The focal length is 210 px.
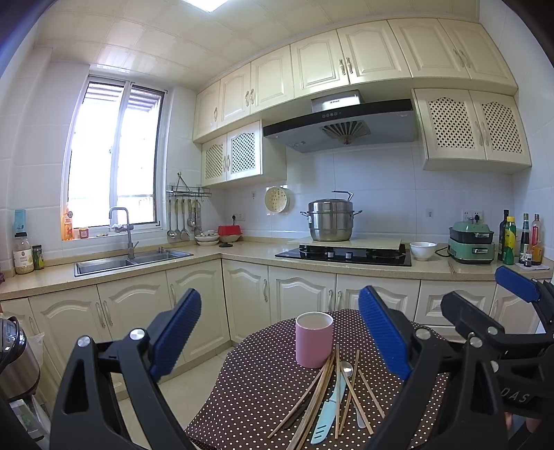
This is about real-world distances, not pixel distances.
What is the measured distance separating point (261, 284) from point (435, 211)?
1.27 m

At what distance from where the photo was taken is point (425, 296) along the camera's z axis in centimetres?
78.1

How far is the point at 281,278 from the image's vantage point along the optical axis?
1233mm

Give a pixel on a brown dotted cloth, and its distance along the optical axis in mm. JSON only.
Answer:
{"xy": [256, 387], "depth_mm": 309}

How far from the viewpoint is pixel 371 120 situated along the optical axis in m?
0.99

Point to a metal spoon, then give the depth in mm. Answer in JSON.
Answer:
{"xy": [346, 370], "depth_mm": 342}

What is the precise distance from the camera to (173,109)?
153.0 cm

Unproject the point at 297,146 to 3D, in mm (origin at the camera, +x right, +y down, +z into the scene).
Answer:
(141, -652, 1528)

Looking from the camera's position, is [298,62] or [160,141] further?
[160,141]

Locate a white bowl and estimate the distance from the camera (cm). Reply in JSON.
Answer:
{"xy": [422, 250], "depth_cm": 92.1}

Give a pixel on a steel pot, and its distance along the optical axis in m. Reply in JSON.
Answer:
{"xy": [330, 222], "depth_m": 1.239}

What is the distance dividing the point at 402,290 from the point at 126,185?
6.497 ft

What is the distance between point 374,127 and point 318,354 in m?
1.23

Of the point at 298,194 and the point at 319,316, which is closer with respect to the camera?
the point at 319,316

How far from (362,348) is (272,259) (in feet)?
2.90

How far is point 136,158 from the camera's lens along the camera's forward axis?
141.6 centimetres

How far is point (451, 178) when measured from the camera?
1.06 meters

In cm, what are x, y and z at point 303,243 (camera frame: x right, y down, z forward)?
(15.1, 6.8, 130.9)

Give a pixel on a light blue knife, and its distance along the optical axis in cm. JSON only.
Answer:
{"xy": [327, 408], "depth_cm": 25.4}

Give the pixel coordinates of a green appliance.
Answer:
[470, 242]

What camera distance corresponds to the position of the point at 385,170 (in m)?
1.34

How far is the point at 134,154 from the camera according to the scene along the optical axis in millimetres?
1400
